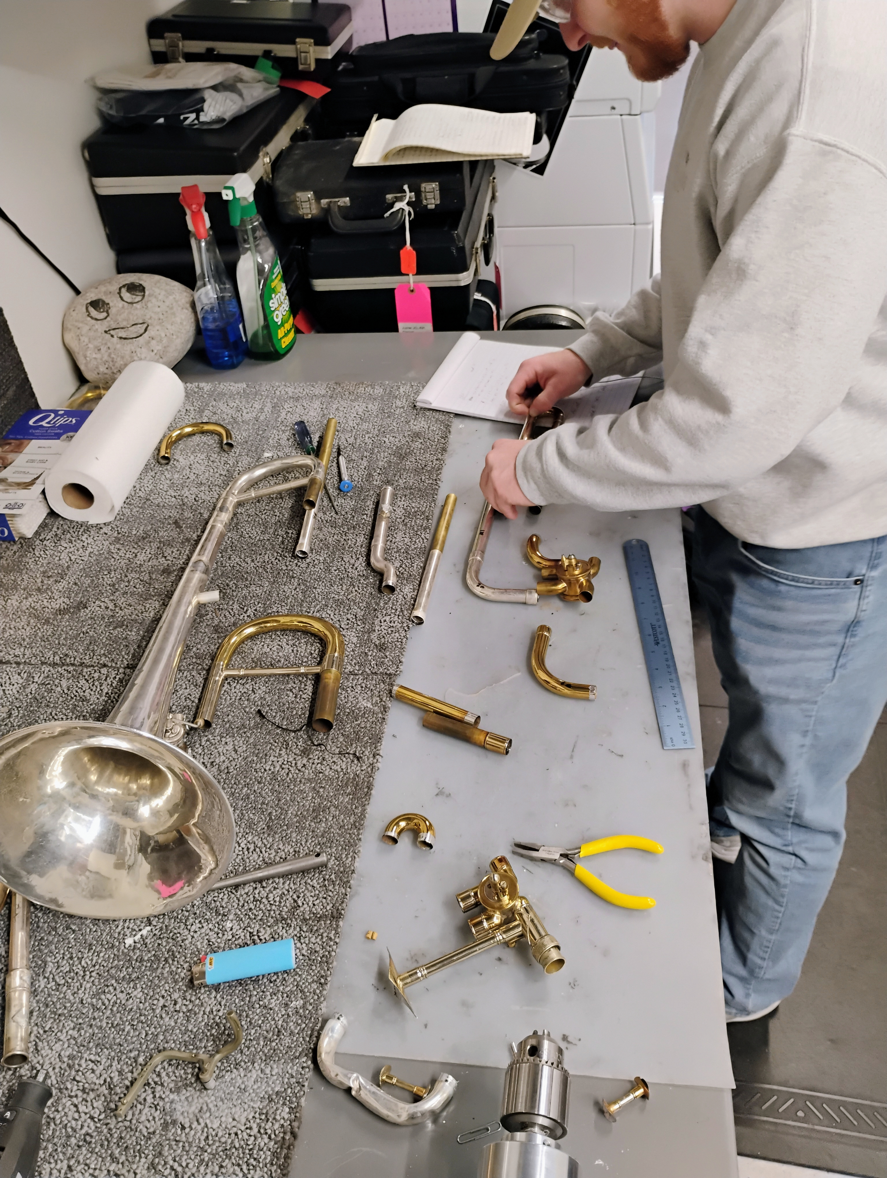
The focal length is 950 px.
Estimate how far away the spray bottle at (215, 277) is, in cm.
150.3
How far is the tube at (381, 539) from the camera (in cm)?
116.7
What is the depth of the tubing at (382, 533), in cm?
116.7
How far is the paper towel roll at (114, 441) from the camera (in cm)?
132.1
